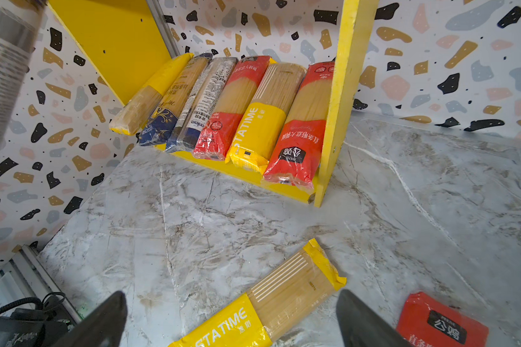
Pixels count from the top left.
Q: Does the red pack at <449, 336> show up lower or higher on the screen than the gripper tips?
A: Lower
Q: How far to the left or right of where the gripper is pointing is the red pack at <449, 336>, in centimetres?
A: Right: 29.6 cm
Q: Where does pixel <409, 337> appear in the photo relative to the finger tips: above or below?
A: Below
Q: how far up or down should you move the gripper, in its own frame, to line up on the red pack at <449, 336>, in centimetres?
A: Down: 22.1 cm
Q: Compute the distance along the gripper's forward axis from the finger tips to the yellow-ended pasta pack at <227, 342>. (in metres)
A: 0.138 m
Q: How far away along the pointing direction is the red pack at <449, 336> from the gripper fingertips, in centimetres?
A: 10.3 cm
